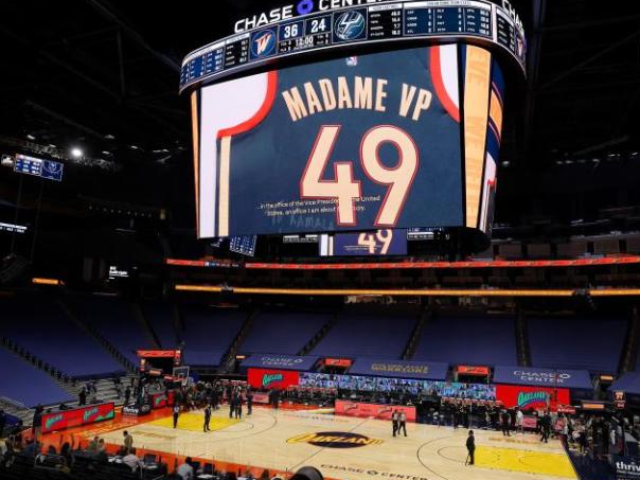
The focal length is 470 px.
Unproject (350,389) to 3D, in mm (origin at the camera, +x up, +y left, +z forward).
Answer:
(-9462, -1963, 29519)

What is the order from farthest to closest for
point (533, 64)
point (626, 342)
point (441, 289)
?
point (441, 289)
point (626, 342)
point (533, 64)

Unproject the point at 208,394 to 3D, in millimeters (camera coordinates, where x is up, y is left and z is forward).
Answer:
(-9243, 6615, 28174)

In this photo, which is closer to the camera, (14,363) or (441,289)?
(14,363)

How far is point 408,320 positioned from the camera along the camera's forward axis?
37855 mm

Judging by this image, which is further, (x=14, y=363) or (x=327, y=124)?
(x=14, y=363)

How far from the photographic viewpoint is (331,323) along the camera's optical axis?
3951cm

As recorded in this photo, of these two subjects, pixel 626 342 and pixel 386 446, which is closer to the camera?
pixel 386 446

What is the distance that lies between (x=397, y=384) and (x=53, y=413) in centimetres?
1856

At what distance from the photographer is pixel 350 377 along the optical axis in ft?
98.6

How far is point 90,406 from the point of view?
902 inches

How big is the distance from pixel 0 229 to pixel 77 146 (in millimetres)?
7548

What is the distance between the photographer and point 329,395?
98.9 ft

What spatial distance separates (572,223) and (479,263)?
8.35 metres

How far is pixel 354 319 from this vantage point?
3934 centimetres

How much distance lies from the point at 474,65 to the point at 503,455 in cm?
1564

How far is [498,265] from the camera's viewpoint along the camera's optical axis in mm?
36041

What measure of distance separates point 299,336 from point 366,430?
631 inches

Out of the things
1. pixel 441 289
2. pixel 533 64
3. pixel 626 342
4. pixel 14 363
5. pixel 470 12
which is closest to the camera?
pixel 470 12

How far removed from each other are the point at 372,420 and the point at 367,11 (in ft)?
70.7

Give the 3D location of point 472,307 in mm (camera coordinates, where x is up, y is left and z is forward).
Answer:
(-5665, -12754, 38684)

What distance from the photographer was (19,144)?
1004 inches

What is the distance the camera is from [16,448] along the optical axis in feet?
48.7
